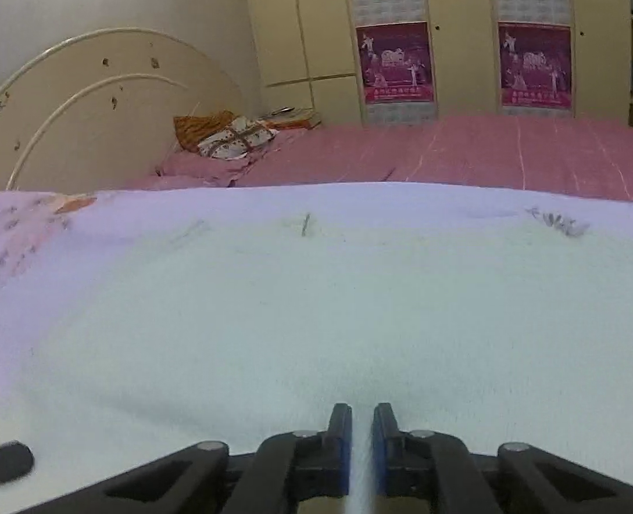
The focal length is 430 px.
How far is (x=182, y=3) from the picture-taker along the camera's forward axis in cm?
167.0

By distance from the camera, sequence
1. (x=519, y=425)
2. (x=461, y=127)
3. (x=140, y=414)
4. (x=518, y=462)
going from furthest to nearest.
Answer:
(x=461, y=127)
(x=140, y=414)
(x=519, y=425)
(x=518, y=462)

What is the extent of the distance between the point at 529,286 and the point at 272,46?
244.9 centimetres

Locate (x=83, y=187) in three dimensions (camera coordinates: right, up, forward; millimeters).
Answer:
(-766, 247, 1264)

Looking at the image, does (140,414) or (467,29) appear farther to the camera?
(467,29)

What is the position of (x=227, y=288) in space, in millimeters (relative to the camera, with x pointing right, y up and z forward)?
(-47, -16, 223)

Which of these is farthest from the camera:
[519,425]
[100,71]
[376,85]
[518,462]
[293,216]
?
[376,85]

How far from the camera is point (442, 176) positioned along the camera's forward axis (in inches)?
41.16

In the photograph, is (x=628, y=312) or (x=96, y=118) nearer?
(x=628, y=312)

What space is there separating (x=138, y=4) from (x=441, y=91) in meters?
1.539

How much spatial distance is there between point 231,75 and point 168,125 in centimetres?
61.9

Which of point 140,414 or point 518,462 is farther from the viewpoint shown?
point 140,414

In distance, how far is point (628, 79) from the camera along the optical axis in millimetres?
1694

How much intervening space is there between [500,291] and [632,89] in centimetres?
266.0

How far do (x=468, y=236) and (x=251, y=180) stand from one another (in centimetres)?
124.6

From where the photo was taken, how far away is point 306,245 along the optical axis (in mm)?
247

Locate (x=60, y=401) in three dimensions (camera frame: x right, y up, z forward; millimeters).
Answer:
(-120, -61, 166)

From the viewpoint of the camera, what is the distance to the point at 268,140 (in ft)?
6.026

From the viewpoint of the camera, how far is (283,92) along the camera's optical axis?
2.396 meters

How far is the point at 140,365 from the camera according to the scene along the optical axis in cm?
18.3

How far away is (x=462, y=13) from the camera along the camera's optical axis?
6.117 feet

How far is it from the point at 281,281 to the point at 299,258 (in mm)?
21

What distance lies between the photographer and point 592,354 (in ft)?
0.477
